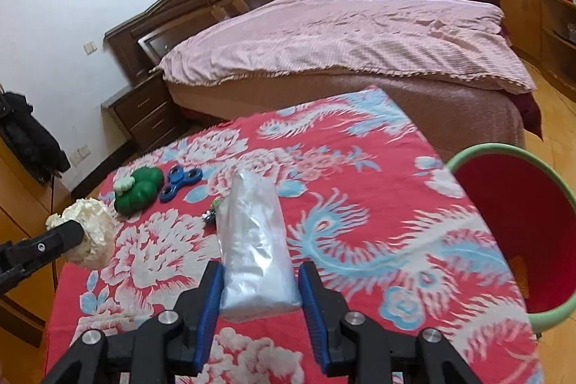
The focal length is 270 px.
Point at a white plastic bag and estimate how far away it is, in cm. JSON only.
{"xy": [259, 288], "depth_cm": 10.2}
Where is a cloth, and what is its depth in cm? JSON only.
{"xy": [391, 233], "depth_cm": 21.2}
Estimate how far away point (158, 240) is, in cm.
31.1
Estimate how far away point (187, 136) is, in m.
1.799
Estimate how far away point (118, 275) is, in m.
0.294
